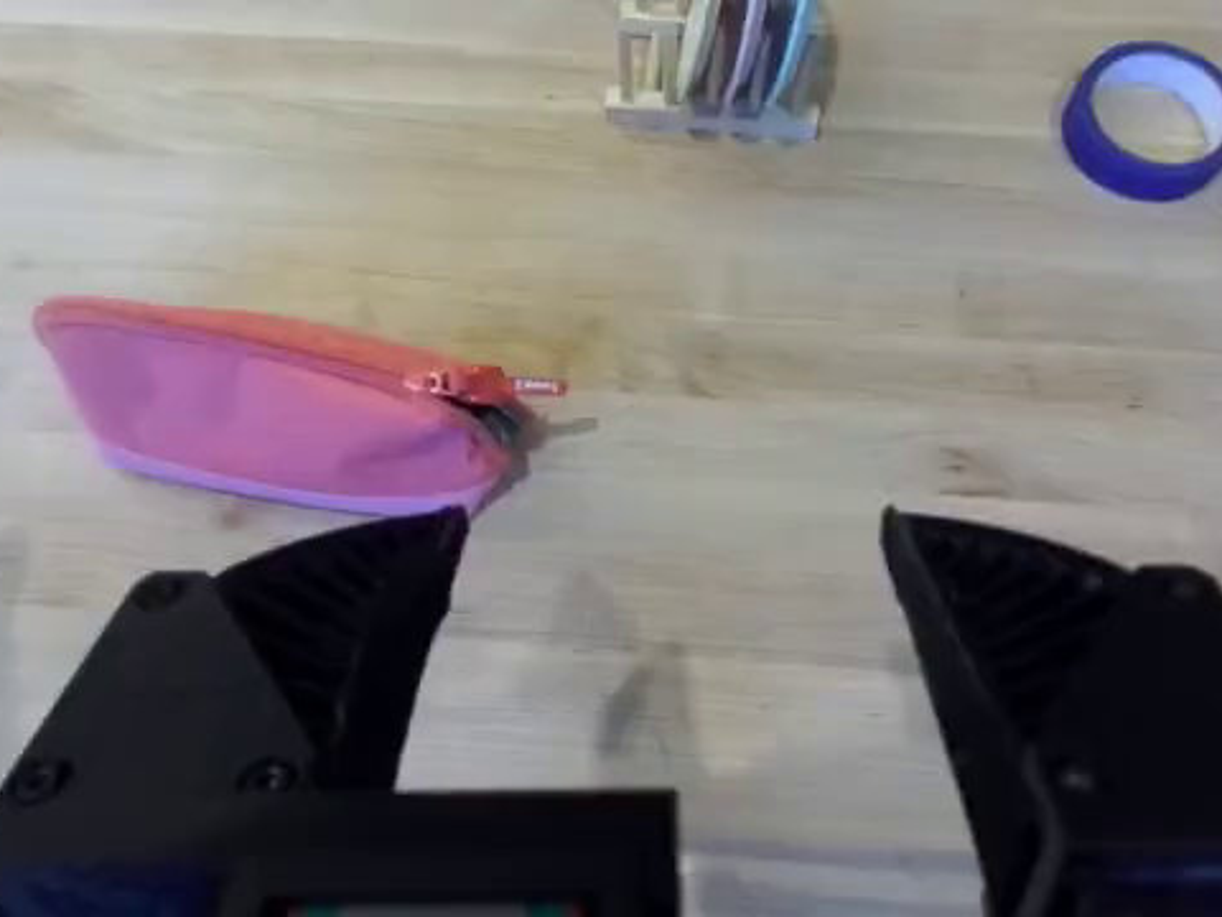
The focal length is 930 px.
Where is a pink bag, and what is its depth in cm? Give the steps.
Pixel: (260, 406)
Endpoints: (60, 369), (518, 452)
Span in pixels = √((518 − 60)² + (452 − 369)²) = 465 px
Actual span ≈ 22.0 cm
Depth = focal length × actual span / span in pixels = 930 × 22.0 / 465 = 44.0 cm
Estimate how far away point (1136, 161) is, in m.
0.52
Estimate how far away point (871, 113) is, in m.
0.56
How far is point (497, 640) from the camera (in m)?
0.46
